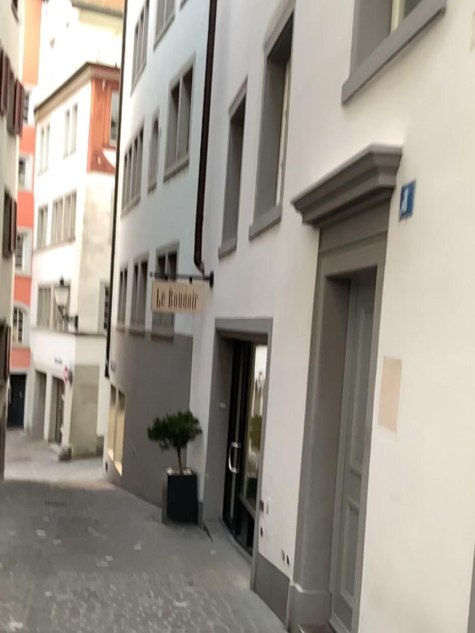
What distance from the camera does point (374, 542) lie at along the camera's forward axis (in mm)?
3899

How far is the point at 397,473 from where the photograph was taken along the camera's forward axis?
3.62 metres

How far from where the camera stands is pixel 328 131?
5040 millimetres

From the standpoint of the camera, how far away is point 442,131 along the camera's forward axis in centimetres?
337

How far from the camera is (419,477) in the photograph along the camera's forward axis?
132 inches

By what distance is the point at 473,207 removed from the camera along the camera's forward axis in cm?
302

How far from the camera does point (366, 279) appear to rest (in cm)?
448

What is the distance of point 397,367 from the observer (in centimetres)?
374

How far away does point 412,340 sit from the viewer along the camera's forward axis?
140 inches
